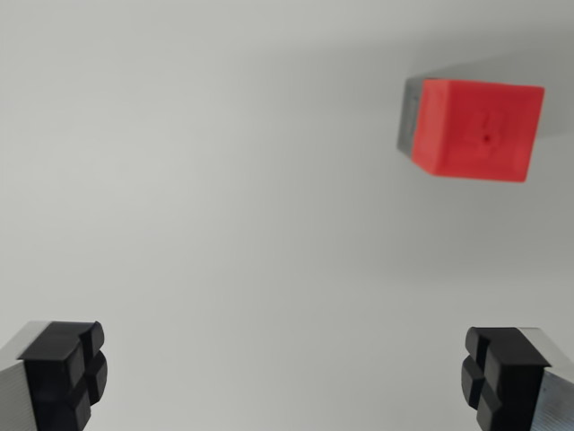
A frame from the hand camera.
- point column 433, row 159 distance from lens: 269 mm
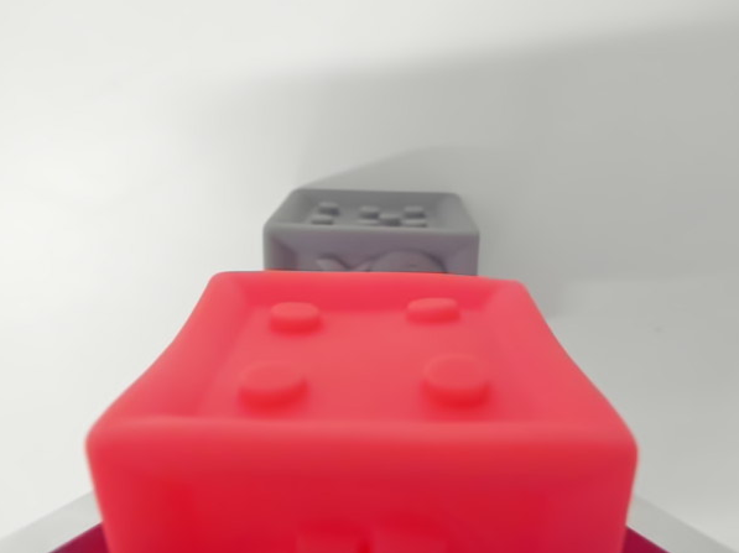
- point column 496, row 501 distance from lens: 65 mm
